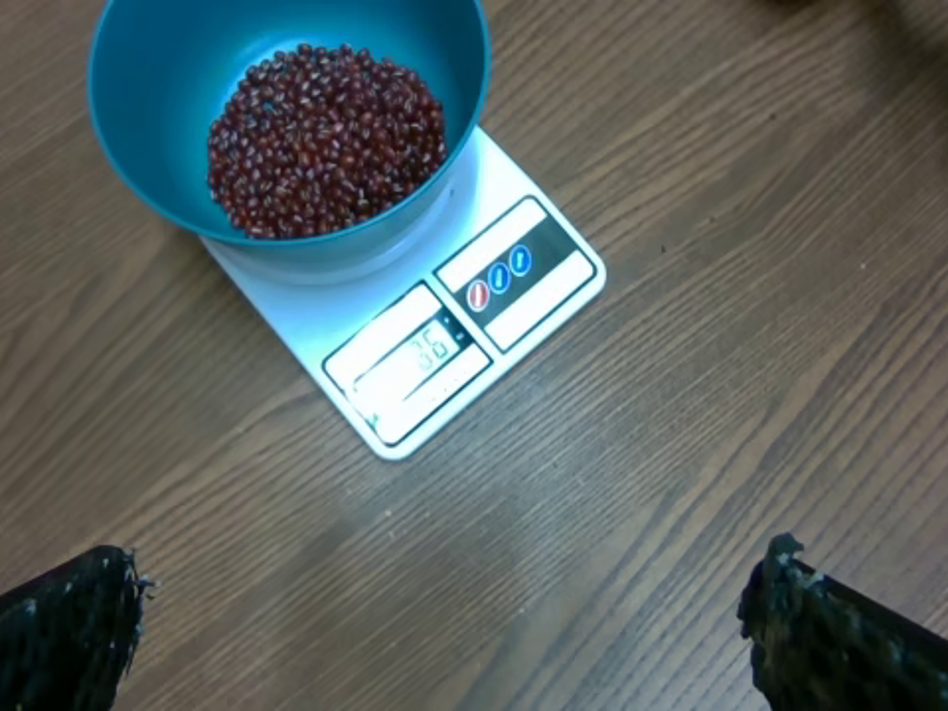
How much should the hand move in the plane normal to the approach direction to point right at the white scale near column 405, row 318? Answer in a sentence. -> Go 0.9 in left and 2.1 in down.
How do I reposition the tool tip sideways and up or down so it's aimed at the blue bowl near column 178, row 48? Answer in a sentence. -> Go 5.2 in left and 2.8 in up.
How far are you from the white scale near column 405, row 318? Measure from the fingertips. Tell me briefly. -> About 9.3 in.
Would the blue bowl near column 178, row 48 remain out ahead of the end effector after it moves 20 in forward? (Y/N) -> N.
